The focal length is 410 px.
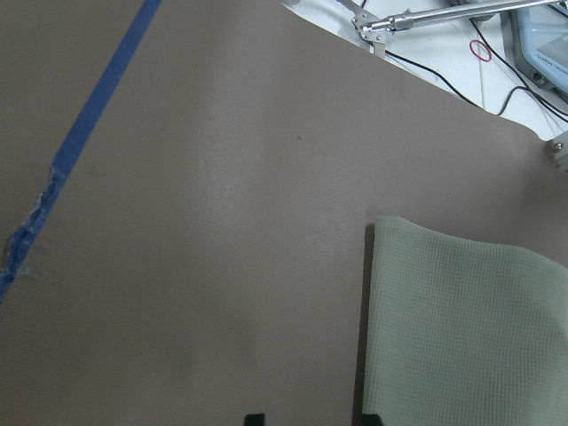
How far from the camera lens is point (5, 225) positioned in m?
0.19

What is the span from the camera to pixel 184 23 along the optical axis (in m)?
0.28

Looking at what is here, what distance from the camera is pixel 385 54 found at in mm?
538

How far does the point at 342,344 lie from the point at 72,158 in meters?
0.18

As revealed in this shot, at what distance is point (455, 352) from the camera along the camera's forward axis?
0.26 meters

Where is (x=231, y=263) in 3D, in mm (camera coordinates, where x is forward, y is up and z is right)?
(225, -26, -29)

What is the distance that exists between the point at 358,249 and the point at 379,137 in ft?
0.32

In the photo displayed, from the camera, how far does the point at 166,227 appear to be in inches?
8.62

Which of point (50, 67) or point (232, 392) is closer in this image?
point (232, 392)

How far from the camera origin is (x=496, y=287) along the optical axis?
293mm

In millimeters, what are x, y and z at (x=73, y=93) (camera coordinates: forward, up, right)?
(228, 67, -117)

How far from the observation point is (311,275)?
24.2 centimetres

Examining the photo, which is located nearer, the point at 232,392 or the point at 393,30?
the point at 232,392

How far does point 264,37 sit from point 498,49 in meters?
0.52

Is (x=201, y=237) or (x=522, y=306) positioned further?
(x=522, y=306)

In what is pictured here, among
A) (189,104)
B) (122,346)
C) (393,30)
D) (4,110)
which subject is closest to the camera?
(122,346)

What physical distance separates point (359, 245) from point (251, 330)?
3.61 inches

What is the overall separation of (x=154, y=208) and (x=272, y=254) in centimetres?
6.9

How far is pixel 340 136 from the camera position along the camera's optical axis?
11.64 inches

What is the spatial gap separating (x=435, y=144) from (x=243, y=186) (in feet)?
0.57

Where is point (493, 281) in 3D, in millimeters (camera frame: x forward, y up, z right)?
(294, -47, 149)

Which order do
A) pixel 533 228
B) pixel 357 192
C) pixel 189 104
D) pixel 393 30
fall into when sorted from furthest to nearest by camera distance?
pixel 393 30, pixel 533 228, pixel 357 192, pixel 189 104

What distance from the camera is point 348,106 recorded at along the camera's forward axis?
311mm
